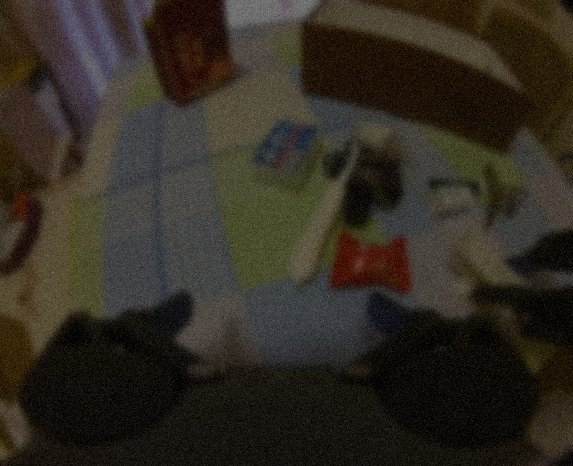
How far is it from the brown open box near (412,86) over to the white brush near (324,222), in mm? Straight-line distance, the brown open box near (412,86) to the white brush near (324,222): 232 mm.
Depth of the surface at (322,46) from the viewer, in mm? The surface at (322,46) lies at roughly 281 mm from the camera.
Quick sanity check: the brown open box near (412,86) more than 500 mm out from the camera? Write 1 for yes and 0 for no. 0
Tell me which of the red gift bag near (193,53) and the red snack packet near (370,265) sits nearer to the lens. For the red gift bag near (193,53) versus the red snack packet near (370,265), closer to the camera is the red snack packet.
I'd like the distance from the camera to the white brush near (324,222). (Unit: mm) From where the picture was taken, the white brush near (324,222) is about 235 mm away.
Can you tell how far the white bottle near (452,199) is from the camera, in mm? Seen from the camera, the white bottle near (452,199) lies at a depth of 238 mm.
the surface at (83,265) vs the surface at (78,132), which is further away Of the surface at (83,265) and the surface at (78,132), the one farther from the camera is the surface at (78,132).
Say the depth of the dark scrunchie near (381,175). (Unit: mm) The camera is separated from the dark scrunchie near (381,175) by 242 mm.
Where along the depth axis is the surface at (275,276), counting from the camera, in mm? The distance from the camera to the surface at (275,276) is 236 mm.
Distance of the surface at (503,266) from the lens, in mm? The camera sees the surface at (503,266) at a depth of 178 mm.
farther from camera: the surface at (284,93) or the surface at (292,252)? As for the surface at (284,93) and the surface at (292,252), the farther away is the surface at (284,93).
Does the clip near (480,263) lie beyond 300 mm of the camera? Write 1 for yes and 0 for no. 0
